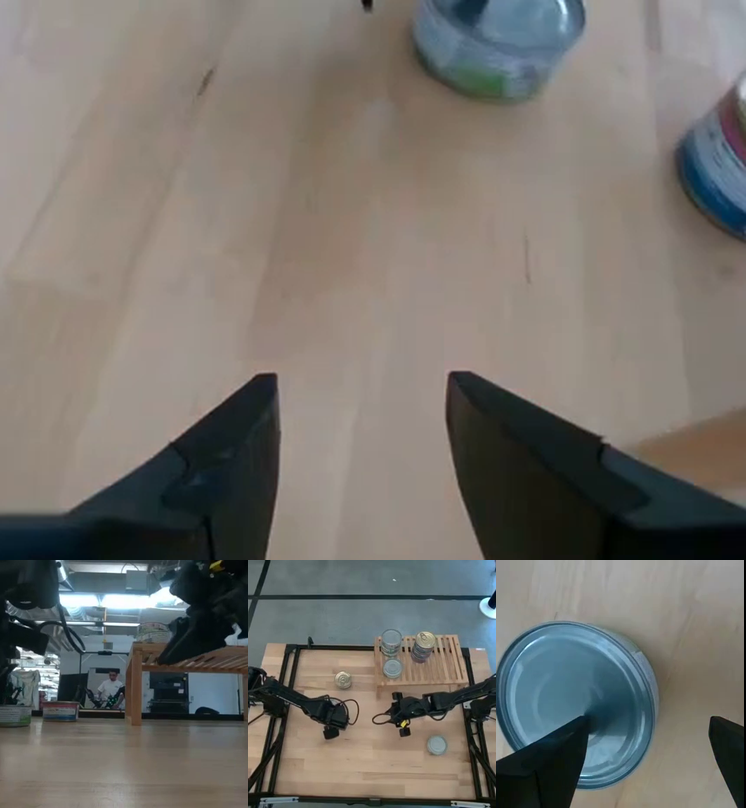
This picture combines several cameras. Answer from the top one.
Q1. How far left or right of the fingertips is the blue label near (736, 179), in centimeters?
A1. My estimate is 19.8 cm to the right.

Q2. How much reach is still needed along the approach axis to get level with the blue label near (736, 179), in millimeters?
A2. Approximately 177 mm.

